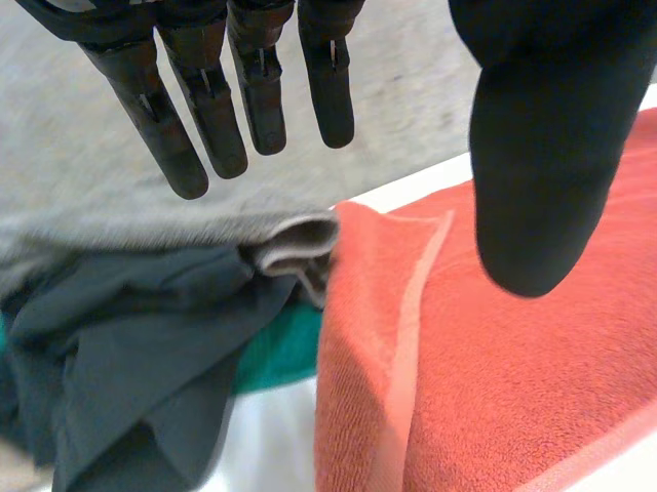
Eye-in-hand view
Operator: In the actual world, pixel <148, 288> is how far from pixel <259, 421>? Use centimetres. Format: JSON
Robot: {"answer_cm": 11.6}
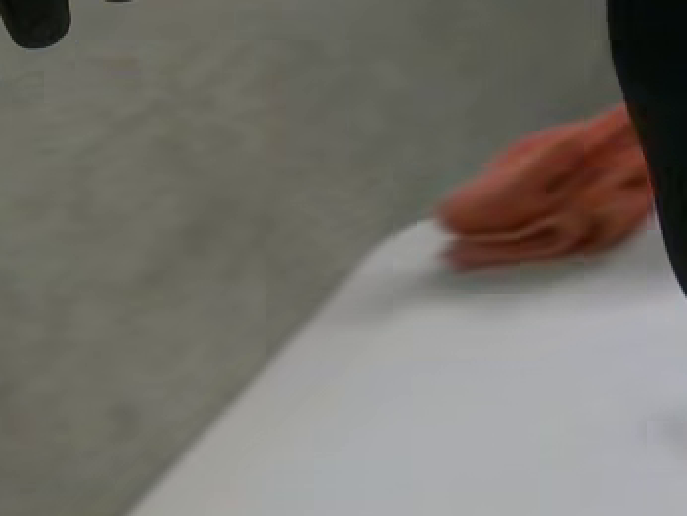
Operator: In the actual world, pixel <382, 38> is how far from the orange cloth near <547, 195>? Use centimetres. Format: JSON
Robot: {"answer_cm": 55.4}
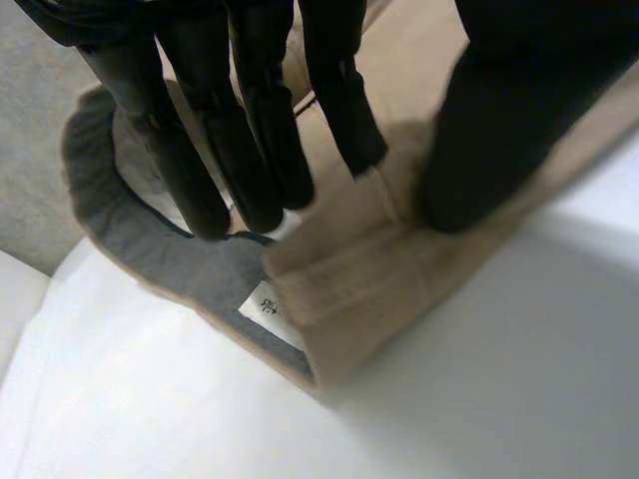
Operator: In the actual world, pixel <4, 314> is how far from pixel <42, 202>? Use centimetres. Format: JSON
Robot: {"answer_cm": 19.0}
